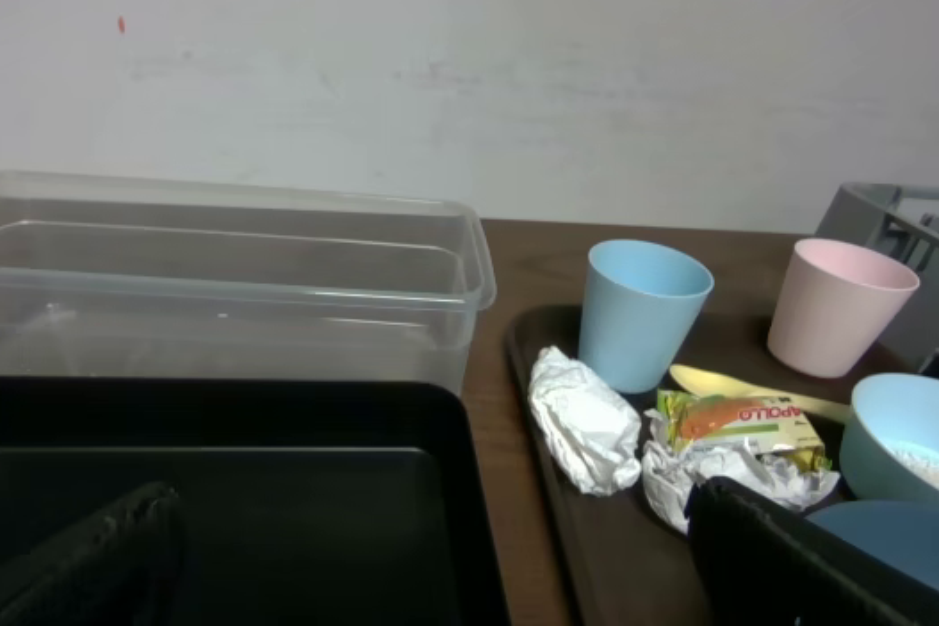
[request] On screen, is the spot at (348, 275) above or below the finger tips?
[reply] above
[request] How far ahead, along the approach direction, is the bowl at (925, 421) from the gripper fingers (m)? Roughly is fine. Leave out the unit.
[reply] 0.21
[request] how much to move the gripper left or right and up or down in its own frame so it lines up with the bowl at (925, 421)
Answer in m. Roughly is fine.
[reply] right by 0.30 / down by 0.14
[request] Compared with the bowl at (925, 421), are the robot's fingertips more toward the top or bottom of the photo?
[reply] bottom
